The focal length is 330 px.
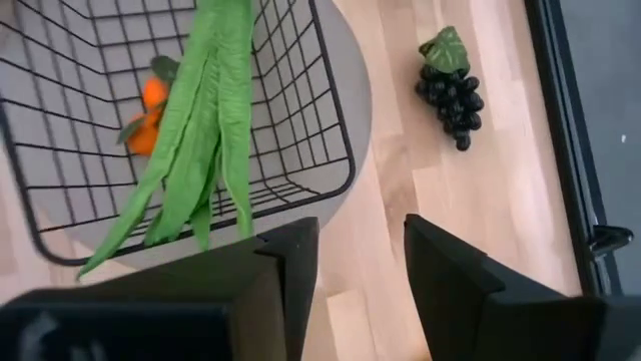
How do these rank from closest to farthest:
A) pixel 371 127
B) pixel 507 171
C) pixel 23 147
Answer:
pixel 23 147
pixel 371 127
pixel 507 171

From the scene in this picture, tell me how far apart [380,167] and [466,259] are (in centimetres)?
33.4

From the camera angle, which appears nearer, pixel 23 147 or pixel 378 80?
pixel 23 147

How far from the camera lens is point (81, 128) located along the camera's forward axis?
0.315 m

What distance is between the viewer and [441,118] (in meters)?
0.421

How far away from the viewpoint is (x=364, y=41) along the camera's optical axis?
0.409 metres

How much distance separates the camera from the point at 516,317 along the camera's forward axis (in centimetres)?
5.5

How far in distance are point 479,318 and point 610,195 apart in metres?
0.596

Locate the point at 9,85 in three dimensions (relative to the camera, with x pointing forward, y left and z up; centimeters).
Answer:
(30.2, 29.2, 8.8)

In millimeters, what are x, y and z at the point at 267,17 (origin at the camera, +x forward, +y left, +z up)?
(376, 61, 189)

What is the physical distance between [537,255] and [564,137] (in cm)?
17.6

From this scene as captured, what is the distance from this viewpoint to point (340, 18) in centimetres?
40.1

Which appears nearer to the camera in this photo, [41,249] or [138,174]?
[41,249]

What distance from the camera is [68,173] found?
31.1 cm

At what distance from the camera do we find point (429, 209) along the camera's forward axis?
42.1 cm

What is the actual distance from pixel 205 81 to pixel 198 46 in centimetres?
3.3

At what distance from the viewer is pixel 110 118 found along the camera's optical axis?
324 millimetres

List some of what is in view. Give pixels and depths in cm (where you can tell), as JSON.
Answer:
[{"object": "beans", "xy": [205, 119], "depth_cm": 24.4}, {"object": "basket", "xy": [331, 119]}, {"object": "grapes", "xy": [452, 85], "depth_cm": 38.6}]
